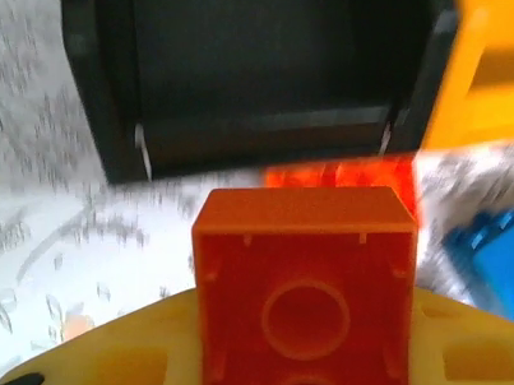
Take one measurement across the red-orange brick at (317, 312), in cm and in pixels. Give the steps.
Physical size: about 2.7 cm
Edge pixels: (200, 312), (410, 312)
Size in pixels = 410 - 200 = 210 px
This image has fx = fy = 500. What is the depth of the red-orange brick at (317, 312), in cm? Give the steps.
Distance from the camera = focal length * physical size / size in pixels = 500 * 2.7 / 210 = 6.4 cm
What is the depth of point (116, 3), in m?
0.176
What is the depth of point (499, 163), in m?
0.240
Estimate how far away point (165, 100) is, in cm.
21.3
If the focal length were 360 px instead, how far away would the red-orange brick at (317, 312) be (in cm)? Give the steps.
Distance from the camera = focal length * physical size / size in pixels = 360 * 2.7 / 210 = 4.6 cm
